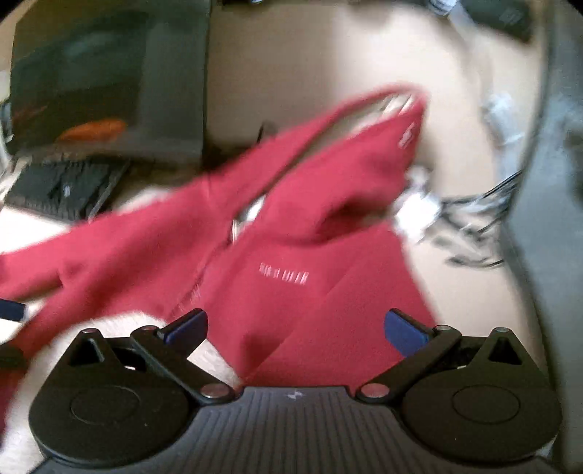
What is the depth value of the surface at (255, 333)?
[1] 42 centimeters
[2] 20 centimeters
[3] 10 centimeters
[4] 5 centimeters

2

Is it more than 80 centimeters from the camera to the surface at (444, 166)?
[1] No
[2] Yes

1

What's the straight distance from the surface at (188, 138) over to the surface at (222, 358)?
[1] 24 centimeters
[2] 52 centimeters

1

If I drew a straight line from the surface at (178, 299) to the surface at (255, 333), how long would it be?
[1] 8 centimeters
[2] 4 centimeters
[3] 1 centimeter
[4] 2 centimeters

1

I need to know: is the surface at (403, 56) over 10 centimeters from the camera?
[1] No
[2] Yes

2

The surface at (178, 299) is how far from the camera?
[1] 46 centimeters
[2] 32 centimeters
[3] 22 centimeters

3

